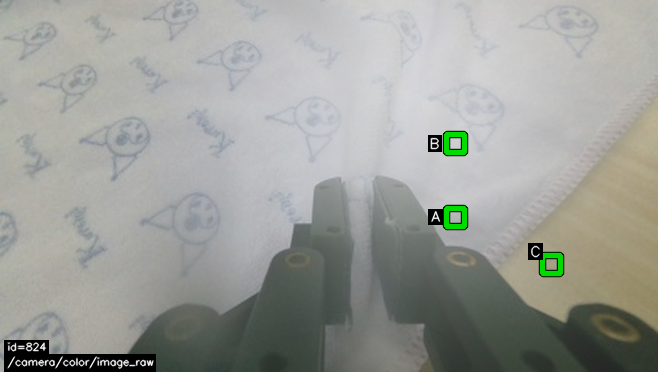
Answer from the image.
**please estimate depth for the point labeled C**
Maybe 9.5 centimetres.

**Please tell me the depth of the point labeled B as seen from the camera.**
Approximately 11.4 centimetres.

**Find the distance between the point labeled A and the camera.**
It's about 10.0 centimetres away.

